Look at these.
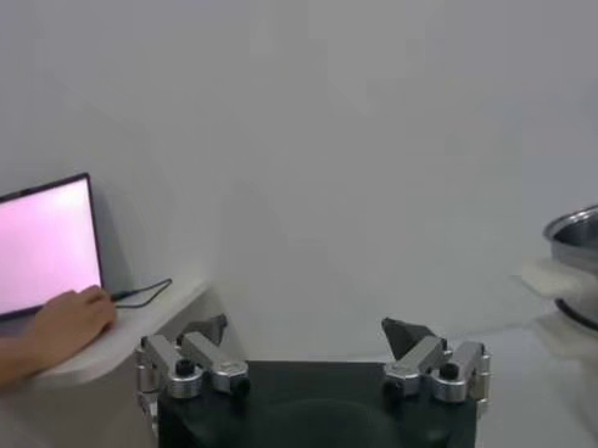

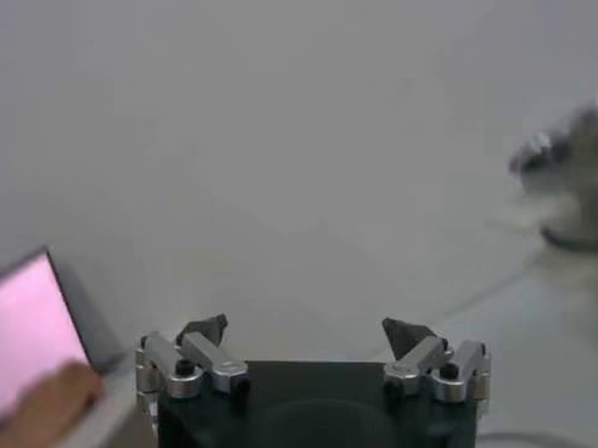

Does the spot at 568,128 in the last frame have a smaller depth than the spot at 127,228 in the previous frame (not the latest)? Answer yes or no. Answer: yes
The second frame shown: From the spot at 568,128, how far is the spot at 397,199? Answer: 25.6 centimeters
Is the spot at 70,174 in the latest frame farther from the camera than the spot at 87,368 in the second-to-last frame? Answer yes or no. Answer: yes
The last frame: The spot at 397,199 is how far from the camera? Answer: 65.3 centimeters
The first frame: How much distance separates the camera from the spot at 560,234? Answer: 45.2 centimeters
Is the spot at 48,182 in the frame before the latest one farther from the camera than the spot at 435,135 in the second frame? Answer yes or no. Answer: yes
